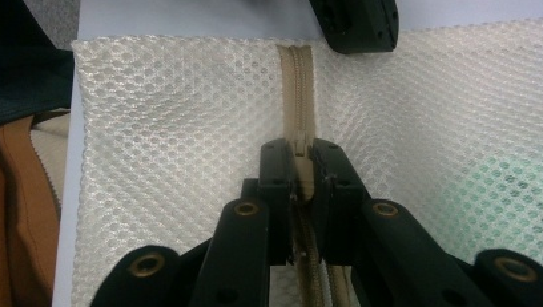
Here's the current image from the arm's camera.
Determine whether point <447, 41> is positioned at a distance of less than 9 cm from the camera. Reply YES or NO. NO
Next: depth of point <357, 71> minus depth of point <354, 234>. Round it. 6 cm
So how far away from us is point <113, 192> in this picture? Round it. 11 cm
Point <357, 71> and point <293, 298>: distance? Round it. 10 cm
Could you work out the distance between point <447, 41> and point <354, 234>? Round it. 11 cm
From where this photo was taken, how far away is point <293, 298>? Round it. 9 cm
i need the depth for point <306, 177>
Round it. 9 cm
